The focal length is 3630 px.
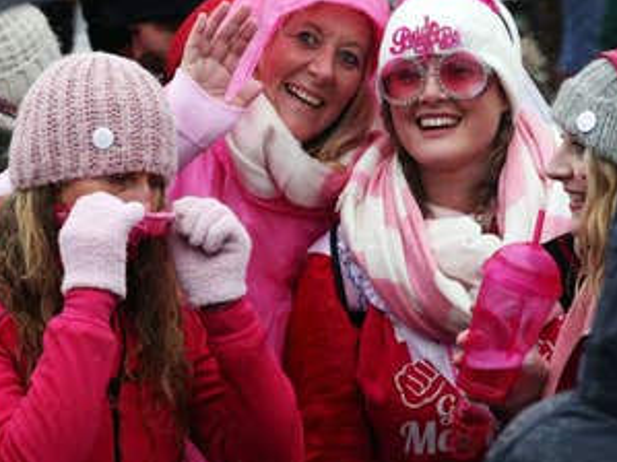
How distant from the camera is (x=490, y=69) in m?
8.16

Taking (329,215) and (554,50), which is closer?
(329,215)

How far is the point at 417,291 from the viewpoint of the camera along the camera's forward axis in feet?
25.0

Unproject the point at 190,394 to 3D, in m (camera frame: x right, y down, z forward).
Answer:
(-0.23, 0.32, 7.16)

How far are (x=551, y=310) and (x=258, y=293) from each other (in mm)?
982

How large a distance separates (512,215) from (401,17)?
633 millimetres

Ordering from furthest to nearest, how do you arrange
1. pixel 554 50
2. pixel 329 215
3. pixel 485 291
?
pixel 554 50
pixel 329 215
pixel 485 291

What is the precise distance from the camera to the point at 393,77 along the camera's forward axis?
8188 mm

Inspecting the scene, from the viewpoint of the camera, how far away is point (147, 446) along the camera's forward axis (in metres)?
6.89

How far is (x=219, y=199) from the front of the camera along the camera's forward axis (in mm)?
8426

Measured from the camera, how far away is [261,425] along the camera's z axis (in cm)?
703

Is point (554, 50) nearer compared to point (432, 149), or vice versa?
point (432, 149)

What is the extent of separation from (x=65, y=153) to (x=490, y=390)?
96 centimetres

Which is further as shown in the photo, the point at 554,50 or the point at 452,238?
the point at 554,50

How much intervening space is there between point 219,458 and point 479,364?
575mm

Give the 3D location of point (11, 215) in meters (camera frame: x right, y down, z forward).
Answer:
(-0.57, -0.03, 7.01)

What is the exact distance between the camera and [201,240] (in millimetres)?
6759

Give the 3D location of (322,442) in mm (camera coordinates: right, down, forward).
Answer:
(32, 461, 7917)

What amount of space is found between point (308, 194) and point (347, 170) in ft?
0.50

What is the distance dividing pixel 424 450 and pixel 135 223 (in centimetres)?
135

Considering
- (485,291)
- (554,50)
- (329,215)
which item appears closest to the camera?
(485,291)

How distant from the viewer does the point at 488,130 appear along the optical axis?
8121 millimetres

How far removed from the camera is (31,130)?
6.91 metres
